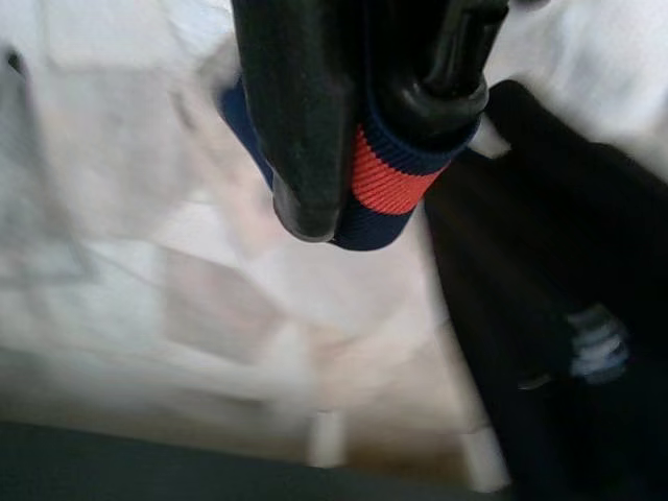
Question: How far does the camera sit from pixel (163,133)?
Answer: 72.6 cm

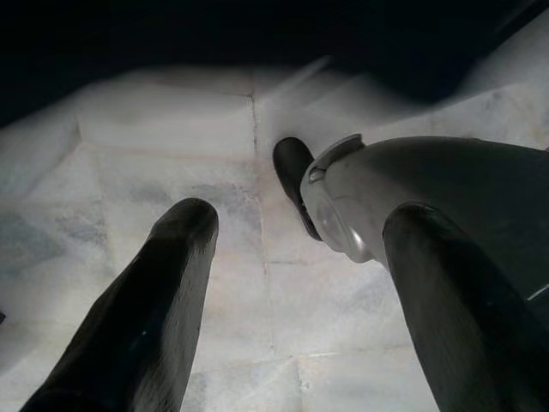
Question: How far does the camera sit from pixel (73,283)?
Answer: 61.9 cm

